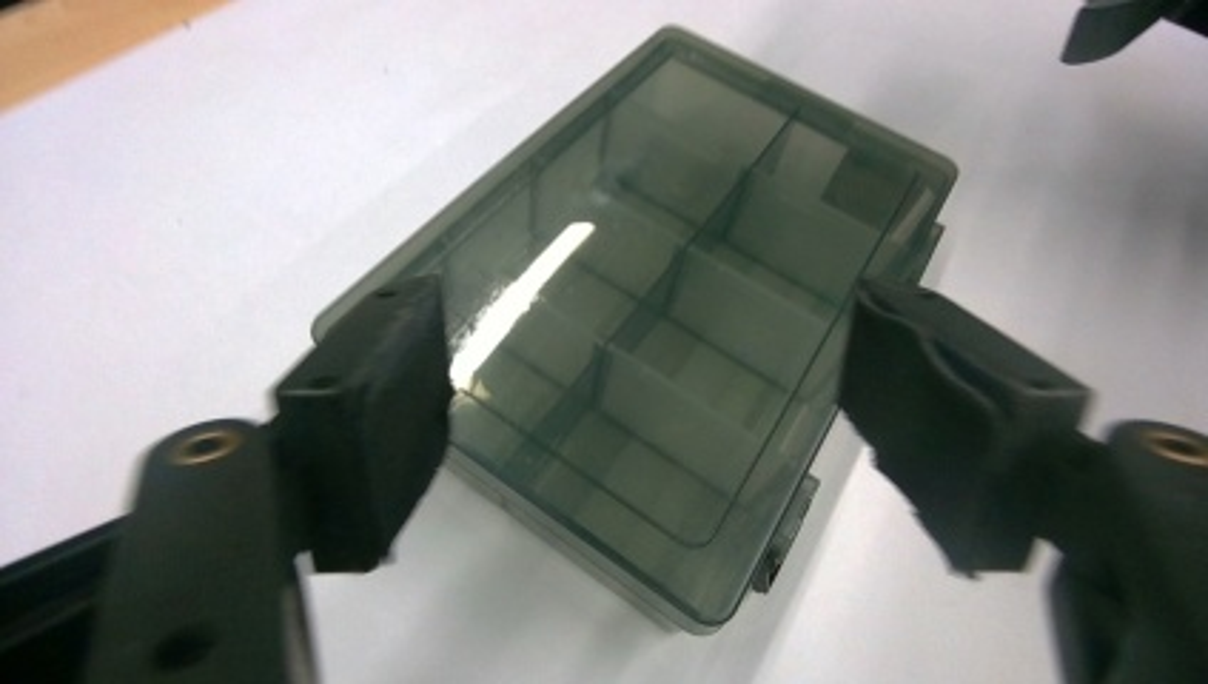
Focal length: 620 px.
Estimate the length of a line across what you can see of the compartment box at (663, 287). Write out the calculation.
Real size ≈ 13.4 cm
Edges: (496, 165), (834, 412)
Apparent size = √((834 - 496)² + (412 - 165)²) = 419 px
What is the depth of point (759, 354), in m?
0.22
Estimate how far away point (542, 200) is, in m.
0.24
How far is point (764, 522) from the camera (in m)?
0.15
